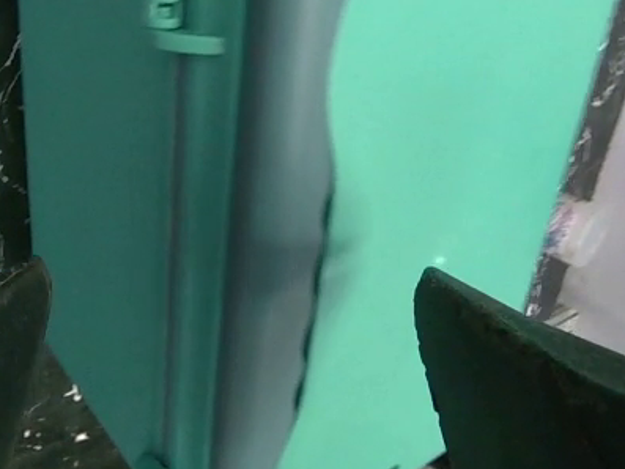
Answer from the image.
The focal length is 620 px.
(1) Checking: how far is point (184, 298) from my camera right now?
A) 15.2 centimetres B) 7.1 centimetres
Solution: A) 15.2 centimetres
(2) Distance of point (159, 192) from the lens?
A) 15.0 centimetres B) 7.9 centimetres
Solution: A) 15.0 centimetres
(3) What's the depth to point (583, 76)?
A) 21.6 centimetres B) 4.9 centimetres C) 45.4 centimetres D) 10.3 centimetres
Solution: A) 21.6 centimetres
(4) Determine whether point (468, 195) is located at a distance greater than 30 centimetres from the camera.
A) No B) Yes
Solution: A) No
